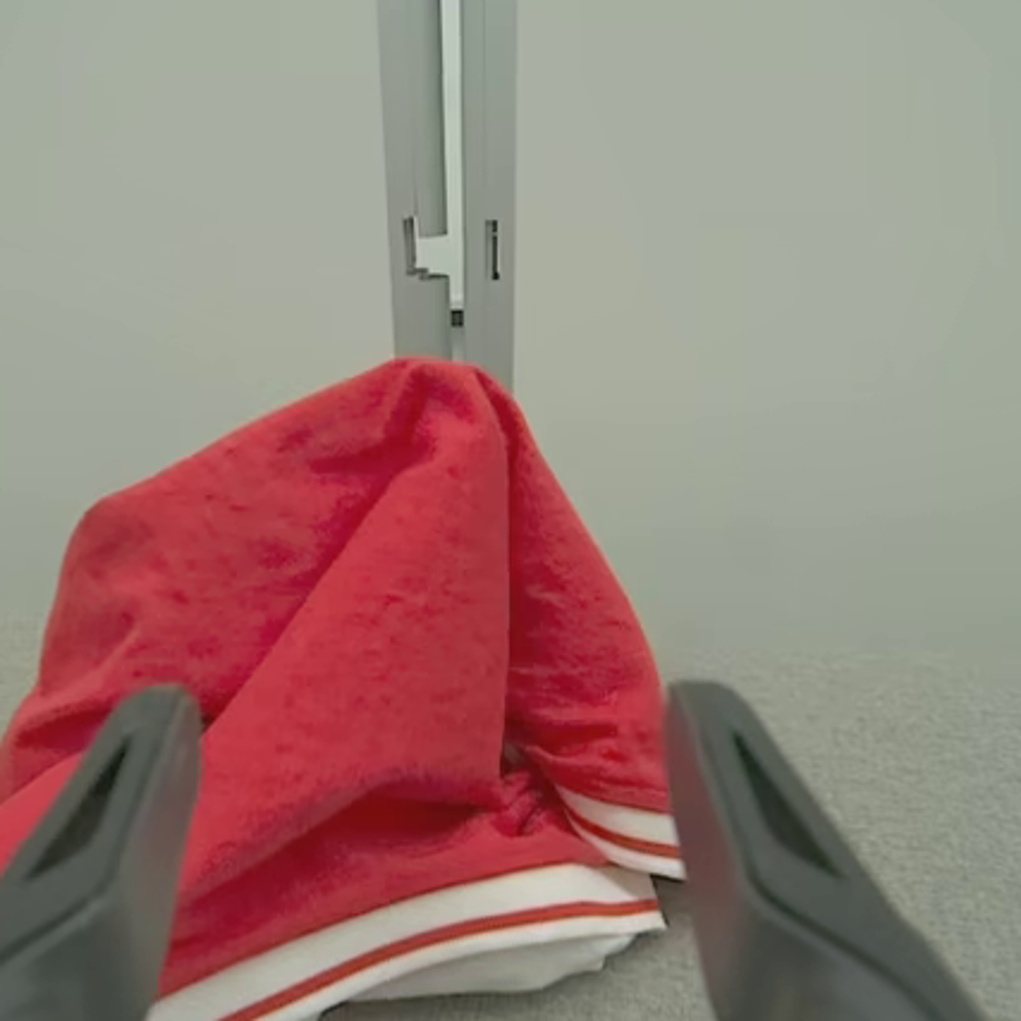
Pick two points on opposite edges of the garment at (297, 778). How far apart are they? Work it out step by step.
Real size ≈ 13.3 cm
Edges: (156, 477), (399, 994)
Apparent size = √((399 − 156)² + (994 − 477)²) = 571 px
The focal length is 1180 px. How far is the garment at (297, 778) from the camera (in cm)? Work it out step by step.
Distance from the camera = focal length × real size ÷ apparent size = 1180 × 13.3 ÷ 571 = 27.5 cm
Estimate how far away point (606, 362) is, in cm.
74.2
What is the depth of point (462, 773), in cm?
27.5
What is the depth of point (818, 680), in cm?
46.0
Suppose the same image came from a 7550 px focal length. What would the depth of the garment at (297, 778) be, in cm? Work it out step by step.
Distance from the camera = focal length × real size ÷ apparent size = 7550 × 13.3 ÷ 571 = 175.9 cm
